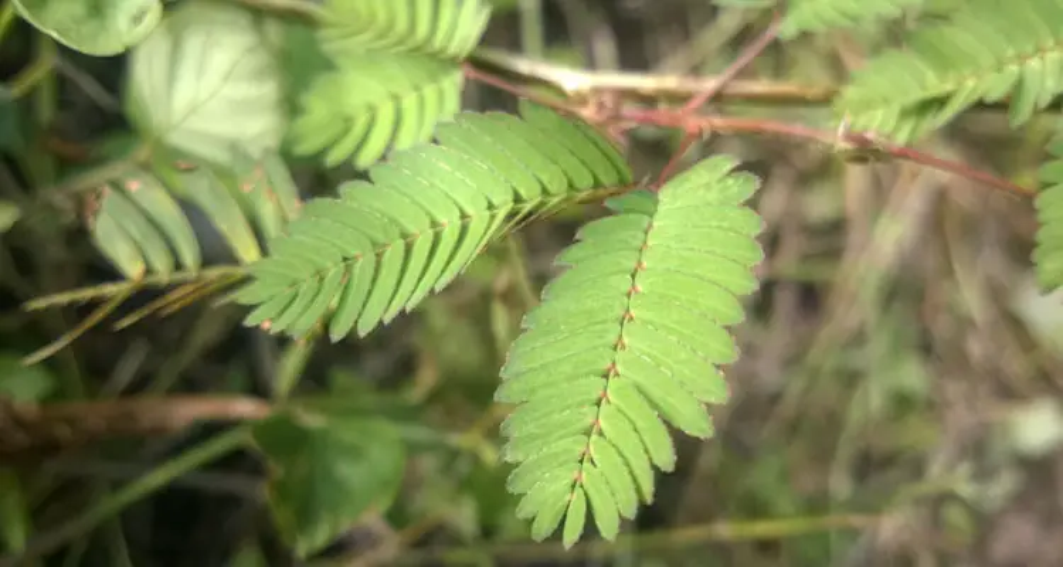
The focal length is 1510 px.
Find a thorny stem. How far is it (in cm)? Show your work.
Location: (754, 126)
Edges: (465, 71), (1031, 190)
Apparent span = sqrt((1031 - 465)^2 + (190 - 71)^2) = 578 px
Real span ≈ 5.8 cm
Distance = focal length * real span / apparent span = 1510 * 5.8 / 578 = 15.2 cm
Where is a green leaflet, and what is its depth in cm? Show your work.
Location: (421, 221)
Edges: (245, 321), (591, 131)
Apparent span = sqrt((591 - 245)^2 + (321 - 131)^2) = 395 px
Real span ≈ 3.5 cm
Distance = focal length * real span / apparent span = 1510 * 3.5 / 395 = 13.4 cm
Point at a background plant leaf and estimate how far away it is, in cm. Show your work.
Location: (328, 472)
Edges: (270, 506), (397, 433)
Apparent span = sqrt((397 - 270)^2 + (506 - 433)^2) = 146 px
Real span ≈ 1.8 cm
Distance = focal length * real span / apparent span = 1510 * 1.8 / 146 = 18.6 cm
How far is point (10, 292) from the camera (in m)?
0.21
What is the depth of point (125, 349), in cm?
21.4
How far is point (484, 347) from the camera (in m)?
0.22
